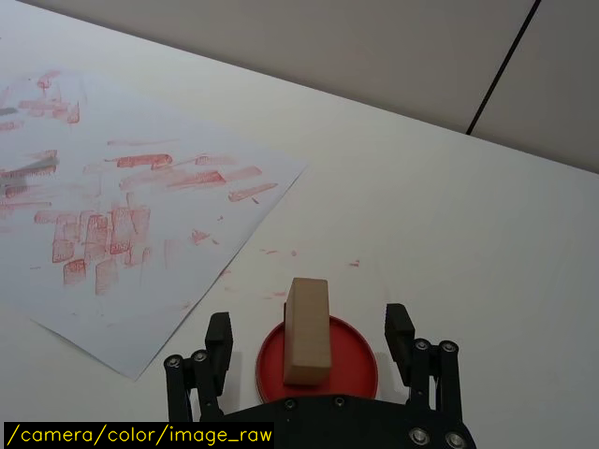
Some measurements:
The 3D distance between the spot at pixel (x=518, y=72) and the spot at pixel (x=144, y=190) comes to 13.9 in.
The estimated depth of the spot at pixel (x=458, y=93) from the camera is 14.9 in.
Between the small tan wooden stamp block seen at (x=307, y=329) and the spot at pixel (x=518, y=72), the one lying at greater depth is the spot at pixel (x=518, y=72).
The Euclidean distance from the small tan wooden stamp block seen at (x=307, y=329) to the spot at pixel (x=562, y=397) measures 6.4 in.
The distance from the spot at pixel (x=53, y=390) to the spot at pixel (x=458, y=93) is 16.2 in.
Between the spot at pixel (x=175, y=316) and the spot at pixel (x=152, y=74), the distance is 11.7 in.
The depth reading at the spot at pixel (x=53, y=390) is 7.2 in.
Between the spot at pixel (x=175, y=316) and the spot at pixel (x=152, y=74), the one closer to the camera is the spot at pixel (x=175, y=316).
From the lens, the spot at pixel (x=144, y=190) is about 11.1 in away.
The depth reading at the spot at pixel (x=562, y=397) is 8.4 in.
